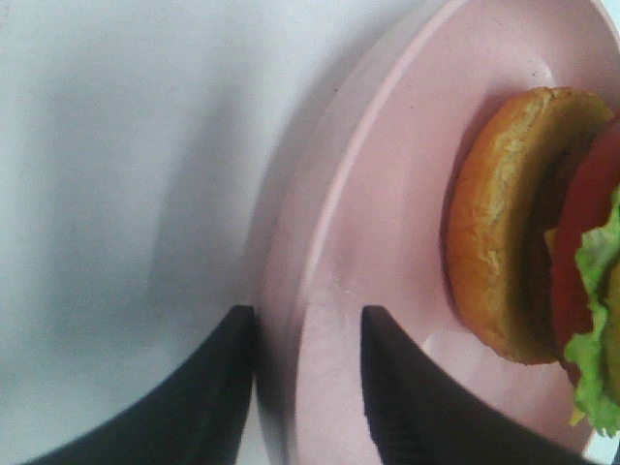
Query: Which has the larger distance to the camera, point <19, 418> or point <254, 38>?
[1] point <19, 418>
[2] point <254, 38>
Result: 2
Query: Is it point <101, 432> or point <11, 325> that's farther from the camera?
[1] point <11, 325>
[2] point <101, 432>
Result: 1
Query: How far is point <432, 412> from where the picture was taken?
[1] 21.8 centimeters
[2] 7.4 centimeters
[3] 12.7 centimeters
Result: 2
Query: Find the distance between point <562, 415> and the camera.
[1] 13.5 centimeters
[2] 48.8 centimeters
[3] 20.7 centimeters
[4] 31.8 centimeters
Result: 3
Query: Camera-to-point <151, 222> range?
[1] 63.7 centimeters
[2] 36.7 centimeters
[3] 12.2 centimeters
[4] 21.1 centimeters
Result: 3
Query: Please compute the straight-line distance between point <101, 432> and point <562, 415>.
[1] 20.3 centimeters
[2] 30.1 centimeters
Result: 1
